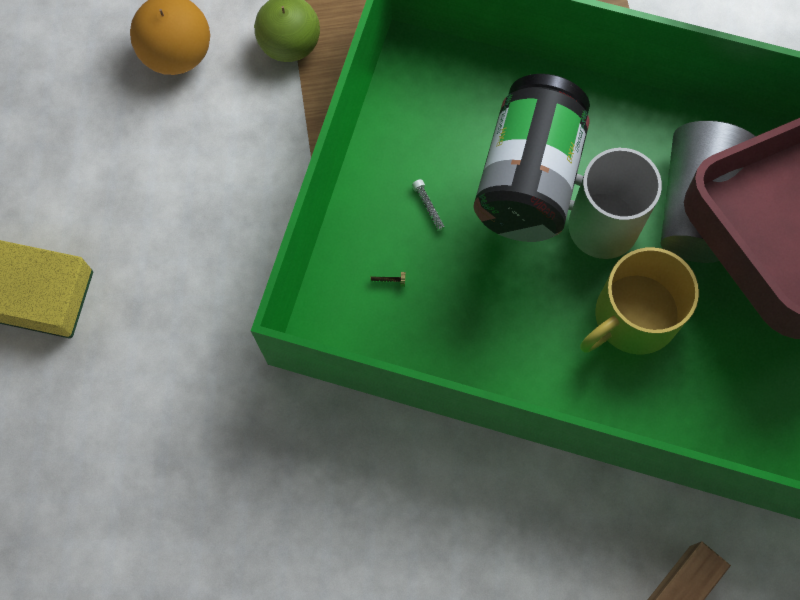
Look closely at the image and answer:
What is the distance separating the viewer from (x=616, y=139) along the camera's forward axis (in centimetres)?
115.1

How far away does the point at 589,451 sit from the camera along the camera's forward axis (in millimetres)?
1030

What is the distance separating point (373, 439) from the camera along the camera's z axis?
1068mm

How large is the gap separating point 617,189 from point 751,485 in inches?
12.49

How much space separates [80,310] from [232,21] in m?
0.35

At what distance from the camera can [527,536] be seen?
103.9 cm

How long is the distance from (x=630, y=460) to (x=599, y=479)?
0.164ft

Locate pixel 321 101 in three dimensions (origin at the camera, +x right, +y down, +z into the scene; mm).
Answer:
(-82, -206, 1172)

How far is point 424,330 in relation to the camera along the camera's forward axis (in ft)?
3.59

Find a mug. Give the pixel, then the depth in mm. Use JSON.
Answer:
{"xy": [616, 194], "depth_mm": 1124}

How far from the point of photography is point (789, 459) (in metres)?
1.05

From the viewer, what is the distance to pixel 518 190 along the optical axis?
953mm

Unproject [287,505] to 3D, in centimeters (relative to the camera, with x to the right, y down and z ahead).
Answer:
(-10.5, 19.1, 105.0)

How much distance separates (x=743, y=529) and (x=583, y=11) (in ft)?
1.67

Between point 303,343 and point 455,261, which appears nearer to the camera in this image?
point 303,343

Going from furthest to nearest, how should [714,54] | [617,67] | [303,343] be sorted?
[617,67] > [714,54] > [303,343]

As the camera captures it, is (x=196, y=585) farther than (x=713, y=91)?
No

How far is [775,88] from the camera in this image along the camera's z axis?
1.10 m

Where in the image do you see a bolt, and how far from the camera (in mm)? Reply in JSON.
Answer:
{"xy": [427, 203], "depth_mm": 1123}
